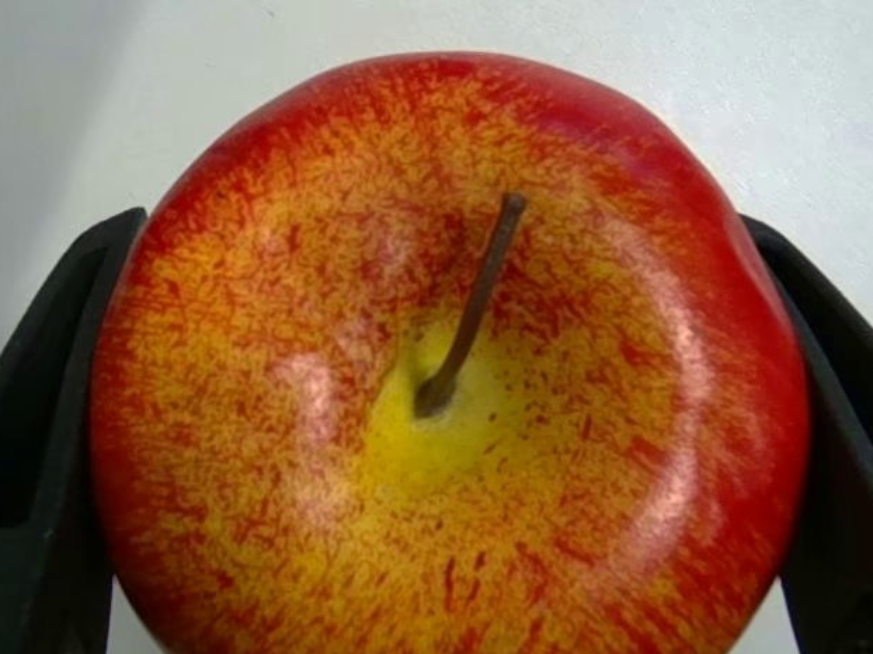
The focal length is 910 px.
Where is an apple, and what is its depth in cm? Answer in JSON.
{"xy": [454, 566], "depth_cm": 7.3}
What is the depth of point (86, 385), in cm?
8.7
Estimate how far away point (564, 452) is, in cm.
7.6
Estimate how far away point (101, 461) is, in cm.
8.1
